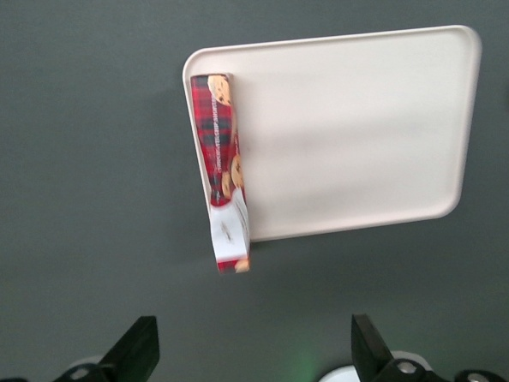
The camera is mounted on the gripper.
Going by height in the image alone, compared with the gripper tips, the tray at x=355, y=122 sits higher.
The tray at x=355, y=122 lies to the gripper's right.
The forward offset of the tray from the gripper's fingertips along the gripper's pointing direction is 28.4 centimeters.
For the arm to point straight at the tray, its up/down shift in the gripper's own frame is 12.0 centimeters up.
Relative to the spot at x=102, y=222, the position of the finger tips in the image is lower.
